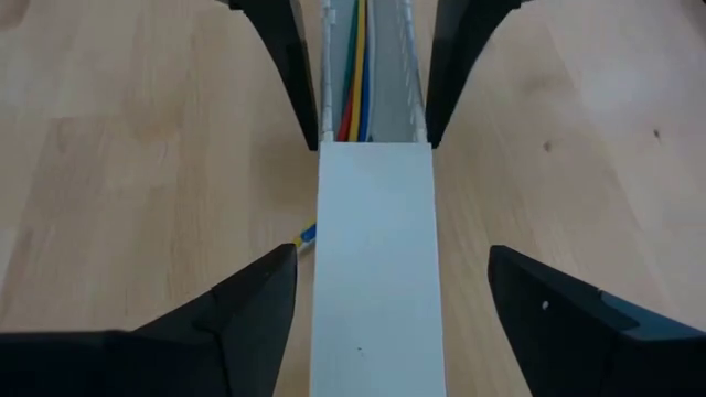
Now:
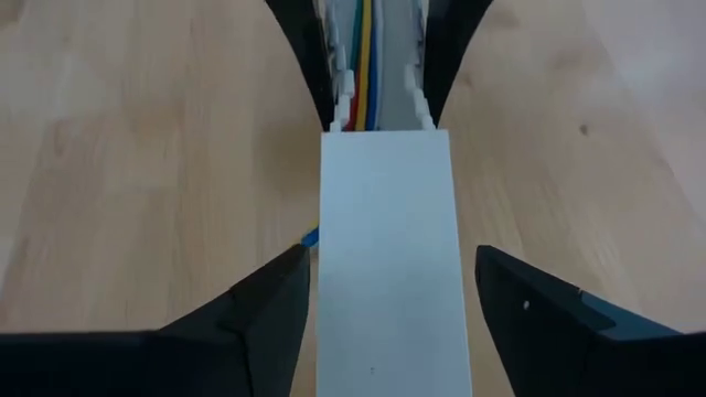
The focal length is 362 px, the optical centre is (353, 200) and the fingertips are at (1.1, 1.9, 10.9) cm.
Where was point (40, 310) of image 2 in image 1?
[40, 301]
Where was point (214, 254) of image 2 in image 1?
[210, 251]
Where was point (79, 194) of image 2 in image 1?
[81, 190]
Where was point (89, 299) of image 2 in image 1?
[89, 291]
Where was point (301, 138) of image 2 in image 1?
[293, 148]
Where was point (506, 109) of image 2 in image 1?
[480, 127]
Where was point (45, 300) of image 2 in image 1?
[46, 292]
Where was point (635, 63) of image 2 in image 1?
[597, 90]
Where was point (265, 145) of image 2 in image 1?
[259, 152]
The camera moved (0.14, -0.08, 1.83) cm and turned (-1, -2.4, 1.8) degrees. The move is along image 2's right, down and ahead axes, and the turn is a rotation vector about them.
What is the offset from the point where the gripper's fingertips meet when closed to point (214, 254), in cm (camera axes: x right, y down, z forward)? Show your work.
Match in image 1: (210, 251)
Lens distortion: small
With the camera's turn undone = (210, 251) rotated by (1, 2.4, -1.8) degrees = (229, 248)
Parallax in x = 229 - 214 = 15 px
Pixels from centre = 229 - 353 = -124 px
Depth = (focal length * move right - pixels from centre * move ahead) / parallax = (362 * 0.14 - (-124) * 1.83) / 15 = (50.68 - (-226.92)) / 15 = 277.6 / 15 = 18.5 cm
Right of the camera = (x - centre x) * depth / focal length = (214 - 353) * 18.5 / 362 = -7.1 cm
Down from the camera = (y - centre y) * depth / focal length = (254 - 200) * 18.5 / 362 = 2.8 cm
Offset = (right, down, depth) - fingertips = (-7.1, 2.8, 18.5) - (1.1, 1.9, 10.9) = (-8.2, 0.9, 7.6) cm
Between the fingers? no
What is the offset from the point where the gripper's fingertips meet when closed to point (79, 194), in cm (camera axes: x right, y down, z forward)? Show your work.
Match in image 1: (81, 190)
Lens distortion: small
With the camera's turn undone = (81, 190) rotated by (1, 2.4, -1.8) degrees = (104, 192)
Parallax in x = 104 - 79 = 25 px
Pixels from centre = 104 - 353 = -249 px
Depth = (focal length * move right - pixels from centre * move ahead) / parallax = (362 * 0.14 - (-249) * 1.83) / 25 = (50.68 - (-455.67)) / 25 = 506.35 / 25 = 20.3 cm
Right of the camera ~ -15.6 cm
Down from the camera ~ -0.3 cm
Offset = (right, down, depth) - fingertips = (-15.6, -0.3, 20.3) - (1.1, 1.9, 10.9) = (-16.7, -2.2, 9.4) cm
Between the fingers? no
